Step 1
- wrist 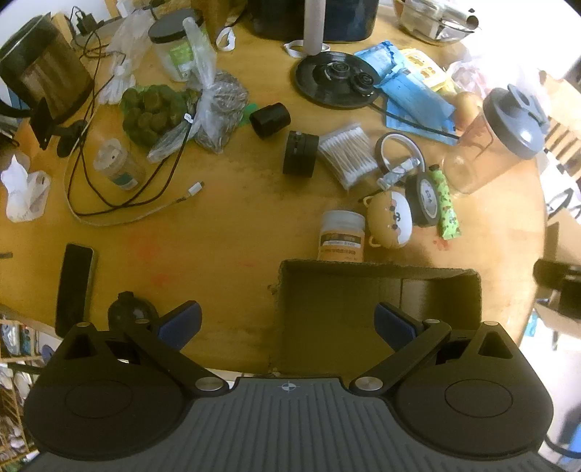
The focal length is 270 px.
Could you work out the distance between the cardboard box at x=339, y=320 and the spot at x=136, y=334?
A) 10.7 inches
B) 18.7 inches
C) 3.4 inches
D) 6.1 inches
A
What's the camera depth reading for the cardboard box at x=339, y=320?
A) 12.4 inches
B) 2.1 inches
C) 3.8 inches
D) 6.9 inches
A
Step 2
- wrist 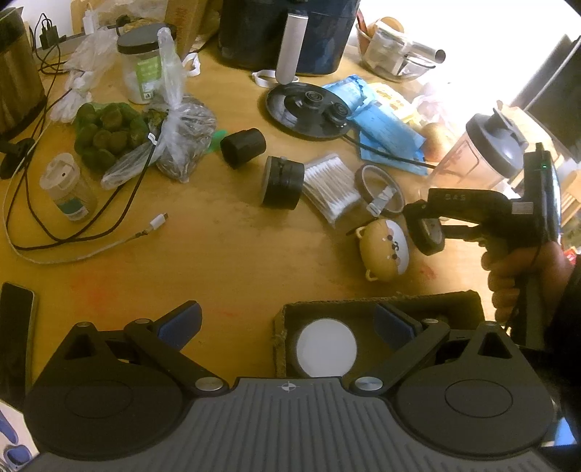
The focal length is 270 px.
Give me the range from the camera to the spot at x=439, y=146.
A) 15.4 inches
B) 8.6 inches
A
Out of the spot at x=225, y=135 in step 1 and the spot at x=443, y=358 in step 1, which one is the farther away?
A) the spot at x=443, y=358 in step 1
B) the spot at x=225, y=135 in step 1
B
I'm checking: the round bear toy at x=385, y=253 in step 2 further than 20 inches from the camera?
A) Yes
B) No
B
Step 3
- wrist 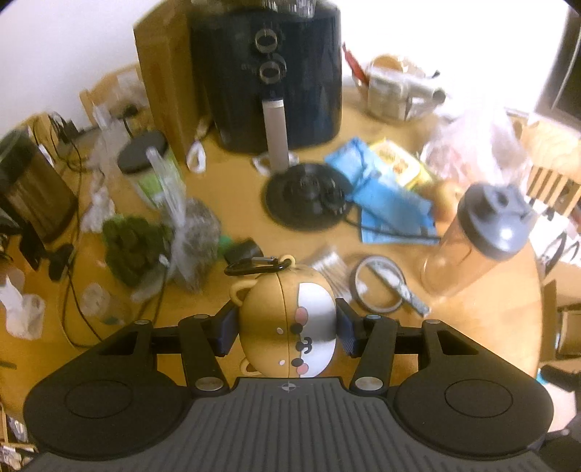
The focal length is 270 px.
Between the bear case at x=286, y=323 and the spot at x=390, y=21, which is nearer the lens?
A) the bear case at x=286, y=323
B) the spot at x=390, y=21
A
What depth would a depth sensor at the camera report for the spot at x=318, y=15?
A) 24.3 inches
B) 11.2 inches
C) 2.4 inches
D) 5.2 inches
B
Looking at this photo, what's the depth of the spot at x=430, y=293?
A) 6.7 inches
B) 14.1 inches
B
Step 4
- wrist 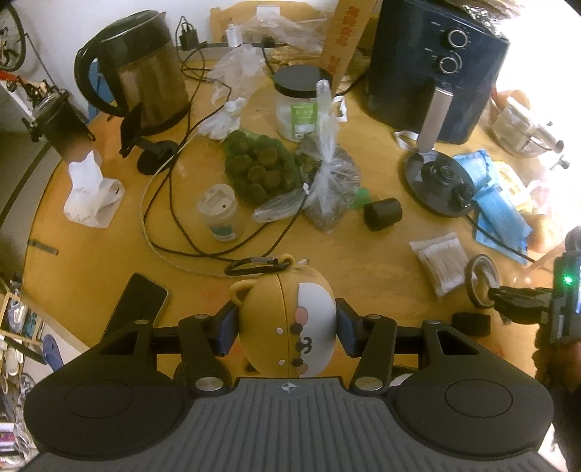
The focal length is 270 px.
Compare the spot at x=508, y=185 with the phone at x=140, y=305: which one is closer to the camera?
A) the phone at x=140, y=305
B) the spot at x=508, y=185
A
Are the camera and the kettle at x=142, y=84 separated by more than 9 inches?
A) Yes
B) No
A
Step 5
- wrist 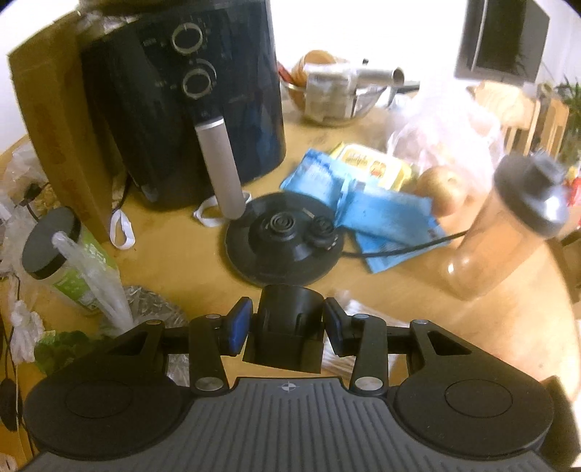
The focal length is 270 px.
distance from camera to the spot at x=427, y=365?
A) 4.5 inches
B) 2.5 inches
B
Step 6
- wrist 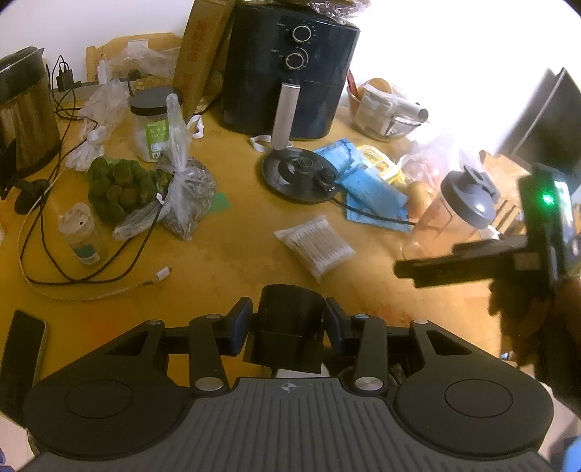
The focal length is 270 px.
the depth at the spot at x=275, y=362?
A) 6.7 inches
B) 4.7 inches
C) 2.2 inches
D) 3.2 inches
B
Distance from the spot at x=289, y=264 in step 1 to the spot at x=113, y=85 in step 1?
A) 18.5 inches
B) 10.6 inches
A
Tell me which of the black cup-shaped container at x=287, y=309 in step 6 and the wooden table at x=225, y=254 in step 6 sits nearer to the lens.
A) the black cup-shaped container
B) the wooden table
A
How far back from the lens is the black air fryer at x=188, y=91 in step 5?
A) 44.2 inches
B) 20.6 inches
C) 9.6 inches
C
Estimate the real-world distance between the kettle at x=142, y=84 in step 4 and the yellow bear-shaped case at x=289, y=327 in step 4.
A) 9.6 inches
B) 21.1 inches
B
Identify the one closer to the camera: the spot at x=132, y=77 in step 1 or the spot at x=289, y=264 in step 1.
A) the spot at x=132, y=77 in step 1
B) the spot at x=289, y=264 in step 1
B
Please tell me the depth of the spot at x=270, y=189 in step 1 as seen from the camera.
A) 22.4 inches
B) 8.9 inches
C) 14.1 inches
C
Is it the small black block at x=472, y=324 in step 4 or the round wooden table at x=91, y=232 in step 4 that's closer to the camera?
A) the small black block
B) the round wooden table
A
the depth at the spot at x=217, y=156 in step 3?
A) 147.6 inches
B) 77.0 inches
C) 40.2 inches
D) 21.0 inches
D
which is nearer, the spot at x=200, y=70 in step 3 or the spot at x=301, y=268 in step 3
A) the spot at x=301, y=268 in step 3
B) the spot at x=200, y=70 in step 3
A
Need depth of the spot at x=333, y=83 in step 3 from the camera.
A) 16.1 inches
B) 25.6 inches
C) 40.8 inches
A
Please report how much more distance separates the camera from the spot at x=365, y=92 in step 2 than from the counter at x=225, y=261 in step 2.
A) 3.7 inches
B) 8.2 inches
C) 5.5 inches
C
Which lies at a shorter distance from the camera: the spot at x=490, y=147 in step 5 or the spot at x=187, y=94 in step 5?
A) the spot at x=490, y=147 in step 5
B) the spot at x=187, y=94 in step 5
B
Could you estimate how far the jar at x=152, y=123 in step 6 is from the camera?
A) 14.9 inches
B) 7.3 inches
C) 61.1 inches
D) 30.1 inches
A
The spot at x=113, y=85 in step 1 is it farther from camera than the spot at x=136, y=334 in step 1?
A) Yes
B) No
A
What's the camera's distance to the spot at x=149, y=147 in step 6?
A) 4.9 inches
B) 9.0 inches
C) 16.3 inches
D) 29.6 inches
C
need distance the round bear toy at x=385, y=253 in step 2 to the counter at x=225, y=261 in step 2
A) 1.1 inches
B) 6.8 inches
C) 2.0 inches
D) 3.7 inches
B
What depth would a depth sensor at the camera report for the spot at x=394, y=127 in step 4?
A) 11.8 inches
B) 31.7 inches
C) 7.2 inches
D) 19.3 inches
D
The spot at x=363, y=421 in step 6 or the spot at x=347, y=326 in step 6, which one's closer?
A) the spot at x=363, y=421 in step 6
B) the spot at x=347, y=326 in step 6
A
